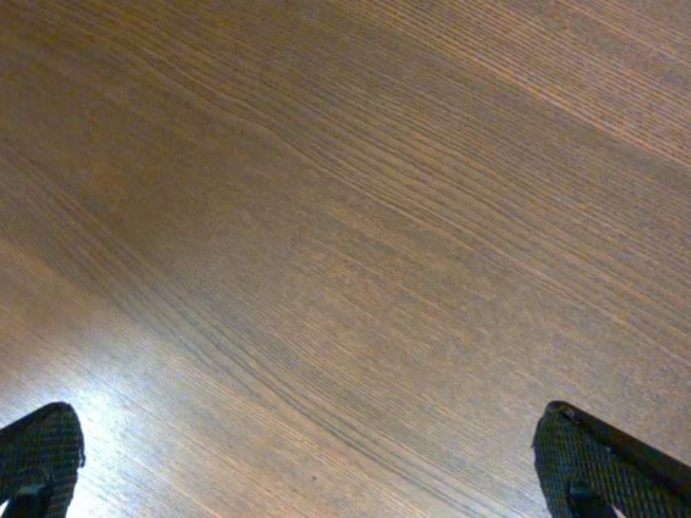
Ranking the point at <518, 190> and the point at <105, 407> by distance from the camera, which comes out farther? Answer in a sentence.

Given the point at <518, 190> and the point at <105, 407>, the farther one from the lens is the point at <105, 407>.

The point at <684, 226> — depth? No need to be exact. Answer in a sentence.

Looking through the camera, the point at <684, 226> is about 0.31 m away.

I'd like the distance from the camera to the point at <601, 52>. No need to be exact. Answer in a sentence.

Seen from the camera, the point at <601, 52> lies at a depth of 0.31 m.

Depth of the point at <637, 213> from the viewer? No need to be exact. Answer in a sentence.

The point at <637, 213> appears at a camera distance of 0.31 m.

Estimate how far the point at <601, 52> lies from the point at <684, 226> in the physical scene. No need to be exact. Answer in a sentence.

The segment joining the point at <684, 226> and the point at <601, 52> has a length of 0.12 m.

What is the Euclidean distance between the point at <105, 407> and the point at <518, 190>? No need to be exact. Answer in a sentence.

The straight-line distance between the point at <105, 407> and the point at <518, 190> is 0.36 m.

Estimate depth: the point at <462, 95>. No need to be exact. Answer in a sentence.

The estimated depth of the point at <462, 95> from the camera is 0.32 m.

